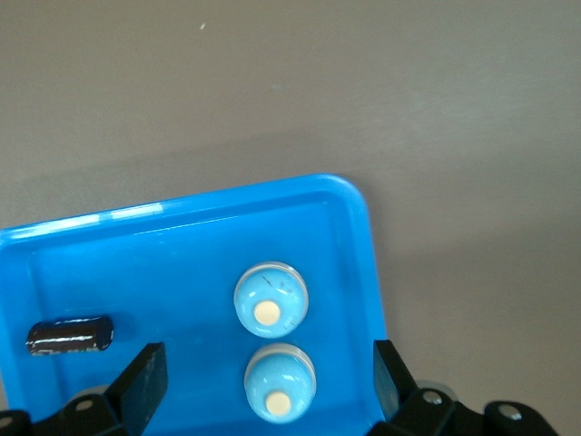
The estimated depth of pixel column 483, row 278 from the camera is 0.315 meters.
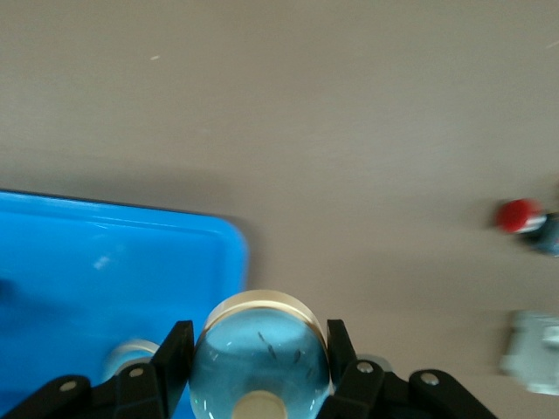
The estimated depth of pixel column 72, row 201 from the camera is 0.302 meters.
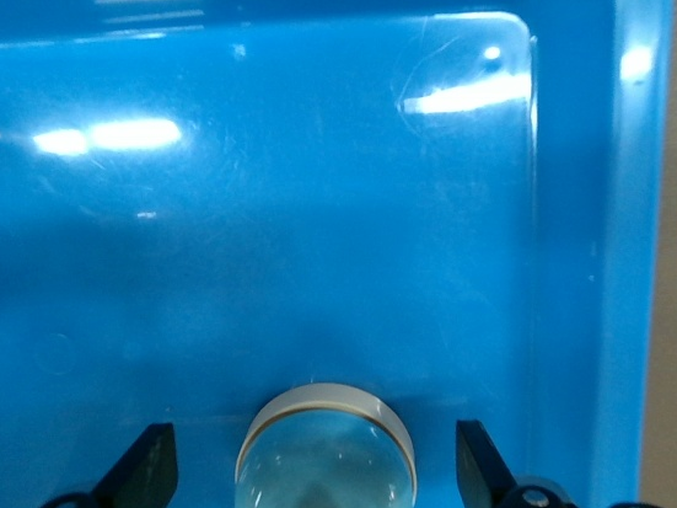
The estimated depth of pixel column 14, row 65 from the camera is 0.157 meters.
